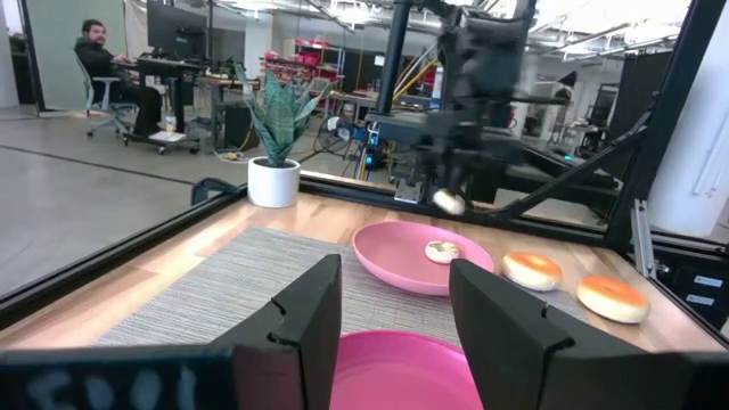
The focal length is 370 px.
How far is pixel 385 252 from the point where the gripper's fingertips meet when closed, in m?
0.449

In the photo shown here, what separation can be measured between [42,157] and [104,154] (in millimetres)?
424

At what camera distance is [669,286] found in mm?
739

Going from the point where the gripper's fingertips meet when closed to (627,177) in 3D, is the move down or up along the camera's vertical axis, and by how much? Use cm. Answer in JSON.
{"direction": "up", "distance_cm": 8.0}

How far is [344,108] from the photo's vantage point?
393.7 centimetres

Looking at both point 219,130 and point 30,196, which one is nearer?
point 30,196

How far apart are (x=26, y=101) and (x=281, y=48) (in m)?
2.911

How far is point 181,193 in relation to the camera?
2.759 metres

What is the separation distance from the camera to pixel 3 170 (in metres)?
2.678

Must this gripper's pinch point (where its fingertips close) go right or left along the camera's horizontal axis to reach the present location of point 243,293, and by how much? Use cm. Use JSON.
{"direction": "left", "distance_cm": 15.5}

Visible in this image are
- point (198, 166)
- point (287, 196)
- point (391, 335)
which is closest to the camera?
point (391, 335)

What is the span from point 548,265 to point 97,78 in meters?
4.320

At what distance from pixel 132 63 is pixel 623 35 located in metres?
4.641

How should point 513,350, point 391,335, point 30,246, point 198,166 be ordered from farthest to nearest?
1. point 198,166
2. point 30,246
3. point 391,335
4. point 513,350

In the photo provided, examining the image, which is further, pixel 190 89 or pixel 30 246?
pixel 190 89

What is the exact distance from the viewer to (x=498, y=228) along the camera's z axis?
2.447 feet

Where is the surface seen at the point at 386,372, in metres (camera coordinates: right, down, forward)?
(0.017, 0.144, 0.323)

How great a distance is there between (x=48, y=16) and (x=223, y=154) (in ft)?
7.635

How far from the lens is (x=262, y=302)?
416 millimetres

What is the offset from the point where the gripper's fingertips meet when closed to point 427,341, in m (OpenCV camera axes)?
(0.044, 0.100, 0.222)

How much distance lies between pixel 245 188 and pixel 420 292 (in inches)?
16.86

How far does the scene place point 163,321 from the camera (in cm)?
36.3

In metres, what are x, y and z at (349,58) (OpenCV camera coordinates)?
(-0.204, -1.645, 4.018)

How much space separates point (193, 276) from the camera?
1.460 ft

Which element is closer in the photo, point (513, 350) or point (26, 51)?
point (513, 350)

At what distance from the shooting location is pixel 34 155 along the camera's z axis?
3.065 metres

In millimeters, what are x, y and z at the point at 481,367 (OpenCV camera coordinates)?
(25, 35, 82)
